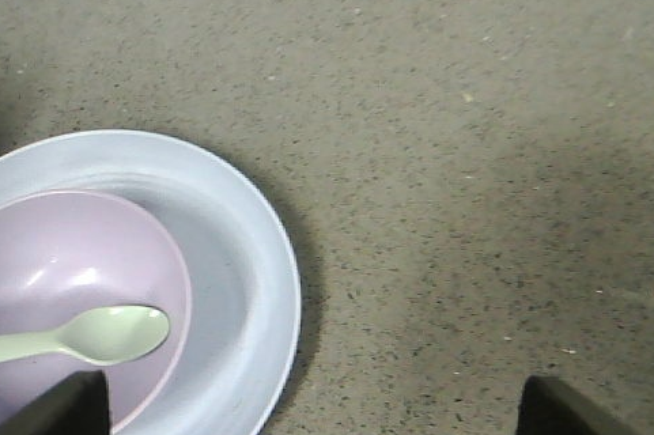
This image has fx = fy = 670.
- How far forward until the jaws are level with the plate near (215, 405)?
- Projected onto the approach axis, the distance from the fingertips to the plate near (215, 405) comes to 190 mm.
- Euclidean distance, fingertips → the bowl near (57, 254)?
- The distance separating the bowl near (57, 254) from the fingertips is 290 mm.
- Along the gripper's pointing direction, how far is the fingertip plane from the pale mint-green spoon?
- Measured along the approach axis, the fingertips are short of the pale mint-green spoon by 214 mm.
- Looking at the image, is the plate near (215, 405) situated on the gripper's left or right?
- For alignment with the plate near (215, 405), the direction of travel is left.
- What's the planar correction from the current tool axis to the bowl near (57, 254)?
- To line the gripper up with the bowl near (57, 254) in its own frame, it should move 141 mm left and 62 mm down.
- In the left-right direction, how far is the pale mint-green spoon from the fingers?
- With respect to the gripper tips, the lateral displacement of the pale mint-green spoon is 103 mm left.
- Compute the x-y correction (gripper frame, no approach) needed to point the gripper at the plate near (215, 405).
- The alignment correction needed for the plate near (215, 405) in gripper coordinates is 50 mm left and 123 mm down.
